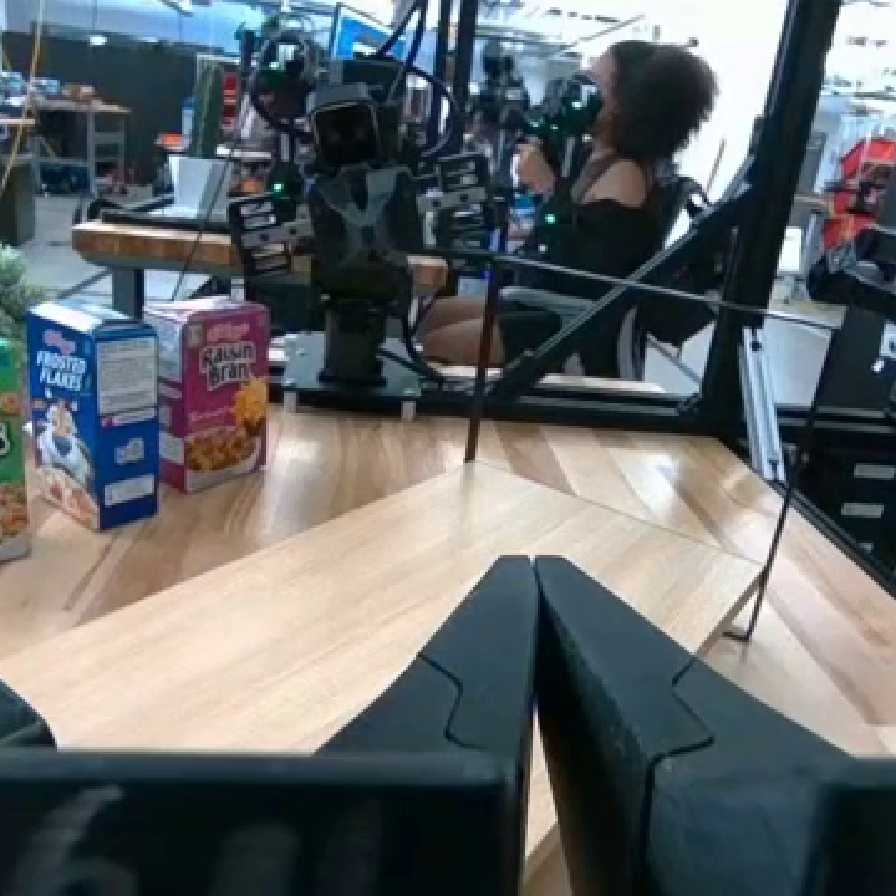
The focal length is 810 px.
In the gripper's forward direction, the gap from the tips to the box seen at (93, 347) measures 34 cm.
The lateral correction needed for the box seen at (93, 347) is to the left.
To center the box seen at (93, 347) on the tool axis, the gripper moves 22 cm left and 4 cm down.
